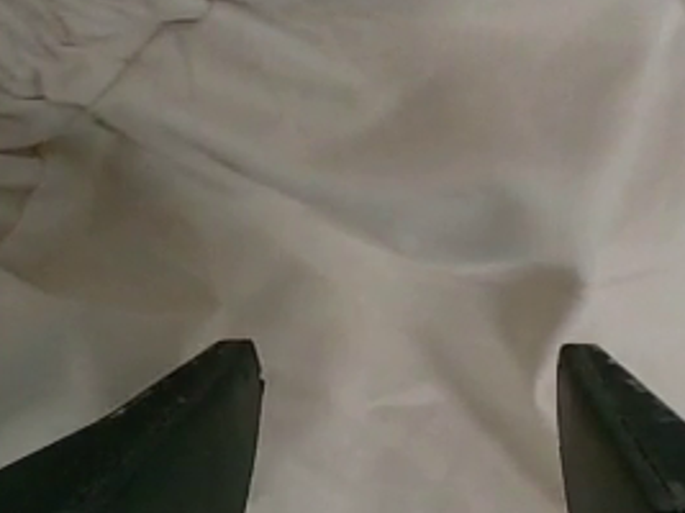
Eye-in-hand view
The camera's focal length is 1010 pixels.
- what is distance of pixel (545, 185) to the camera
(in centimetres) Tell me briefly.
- Depth: 17.3 centimetres.
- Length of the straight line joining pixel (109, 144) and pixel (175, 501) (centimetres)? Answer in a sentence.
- It comes to 7.1 centimetres.
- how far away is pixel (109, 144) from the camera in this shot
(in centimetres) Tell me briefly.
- 16.7 centimetres from the camera.
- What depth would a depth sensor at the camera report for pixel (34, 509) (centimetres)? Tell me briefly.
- Close to 8.9 centimetres.
